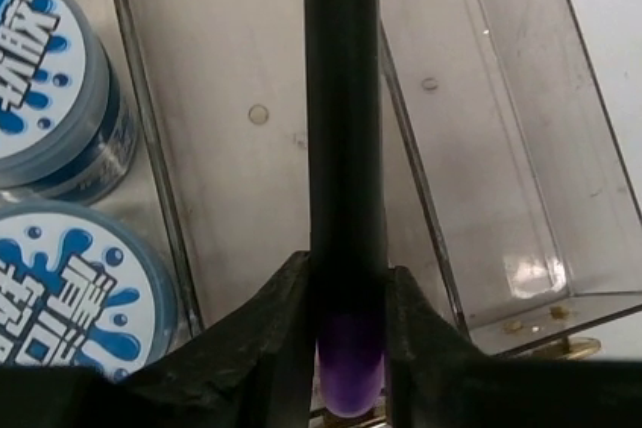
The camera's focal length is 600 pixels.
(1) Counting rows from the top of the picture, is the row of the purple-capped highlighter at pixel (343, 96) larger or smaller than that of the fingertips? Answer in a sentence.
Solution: The row number is smaller for the purple-capped highlighter at pixel (343, 96).
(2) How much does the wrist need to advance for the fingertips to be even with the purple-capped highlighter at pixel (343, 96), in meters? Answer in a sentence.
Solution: Ignoring sideways offset, the purple-capped highlighter at pixel (343, 96) is ahead of the fingertips along the gripper's axis by 0.01 m.
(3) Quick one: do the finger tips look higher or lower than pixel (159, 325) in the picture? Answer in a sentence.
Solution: The finger tips are higher in the picture.
